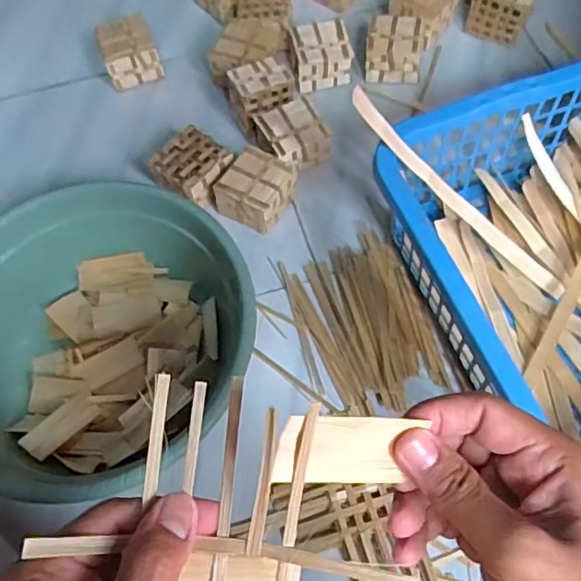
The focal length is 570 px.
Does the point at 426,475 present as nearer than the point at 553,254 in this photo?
Yes

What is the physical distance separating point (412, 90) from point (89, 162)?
43.1 cm

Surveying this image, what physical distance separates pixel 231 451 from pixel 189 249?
0.371 m

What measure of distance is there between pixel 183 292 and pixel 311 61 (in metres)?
0.337

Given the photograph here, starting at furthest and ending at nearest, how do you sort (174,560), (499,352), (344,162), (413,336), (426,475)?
(344,162) → (413,336) → (499,352) → (426,475) → (174,560)

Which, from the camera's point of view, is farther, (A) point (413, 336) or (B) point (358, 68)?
(B) point (358, 68)

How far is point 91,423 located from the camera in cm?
55.9

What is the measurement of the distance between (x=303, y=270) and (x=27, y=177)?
0.374m

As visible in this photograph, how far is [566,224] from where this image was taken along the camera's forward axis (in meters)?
0.622

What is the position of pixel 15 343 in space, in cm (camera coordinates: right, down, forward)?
(-28.4, 5.5, 58.9)

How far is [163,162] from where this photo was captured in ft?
2.142

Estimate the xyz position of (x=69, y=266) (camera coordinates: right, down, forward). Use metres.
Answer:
(-0.237, -0.026, 0.614)

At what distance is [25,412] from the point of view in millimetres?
571

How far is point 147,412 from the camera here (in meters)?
0.556

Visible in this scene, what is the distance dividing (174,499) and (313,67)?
2.018 ft

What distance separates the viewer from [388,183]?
1.717ft

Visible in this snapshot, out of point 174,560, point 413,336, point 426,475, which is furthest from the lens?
point 413,336

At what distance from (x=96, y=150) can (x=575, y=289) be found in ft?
1.940

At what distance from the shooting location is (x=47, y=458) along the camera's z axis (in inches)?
20.27

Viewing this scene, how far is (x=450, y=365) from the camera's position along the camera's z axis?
587 mm

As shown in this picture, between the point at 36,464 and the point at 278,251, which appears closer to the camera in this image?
the point at 36,464

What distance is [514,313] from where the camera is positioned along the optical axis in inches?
23.78

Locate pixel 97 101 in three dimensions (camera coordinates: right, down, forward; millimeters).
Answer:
(-258, -252, 763)
